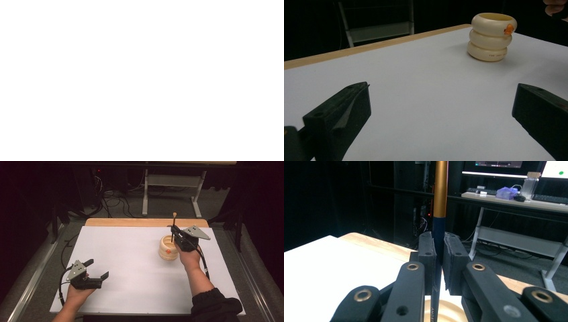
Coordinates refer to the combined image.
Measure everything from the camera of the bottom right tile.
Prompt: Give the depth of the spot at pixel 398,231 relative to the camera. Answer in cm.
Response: 154.4cm.

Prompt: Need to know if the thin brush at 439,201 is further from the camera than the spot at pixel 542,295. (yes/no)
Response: Yes.

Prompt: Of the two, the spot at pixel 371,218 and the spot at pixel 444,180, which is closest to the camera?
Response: The spot at pixel 444,180.

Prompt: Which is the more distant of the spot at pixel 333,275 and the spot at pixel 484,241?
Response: The spot at pixel 484,241.

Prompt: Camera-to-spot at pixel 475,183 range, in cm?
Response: 149.3cm.

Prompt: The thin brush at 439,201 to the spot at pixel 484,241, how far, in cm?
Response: 198.6cm.

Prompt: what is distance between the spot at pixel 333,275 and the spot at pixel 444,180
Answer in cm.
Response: 37.5cm.

